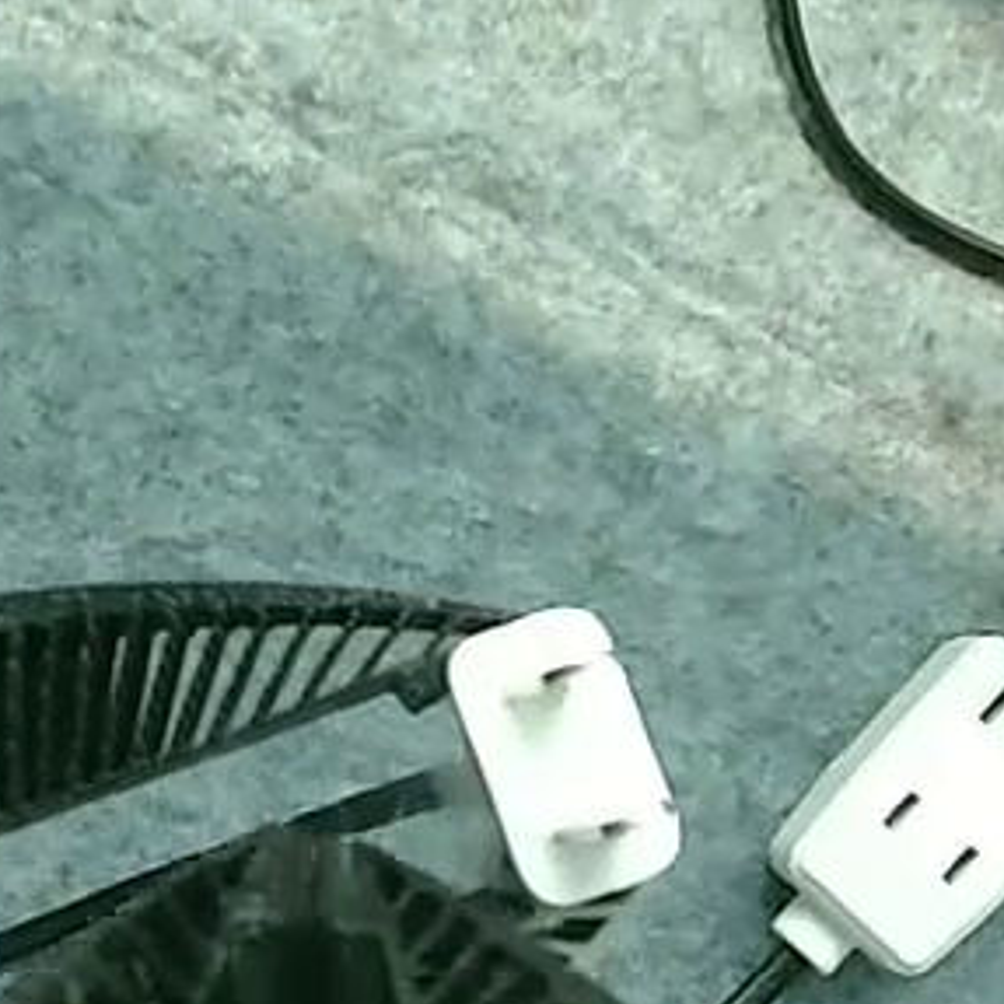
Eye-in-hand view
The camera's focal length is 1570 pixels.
Q: From the image, estimate how long the white two-prong plug @ [564, 757] really is. I need it in inches.
A: 1.0
Q: Find the true width of the white two-prong plug @ [564, 757]. I need it in inches.
A: 0.6
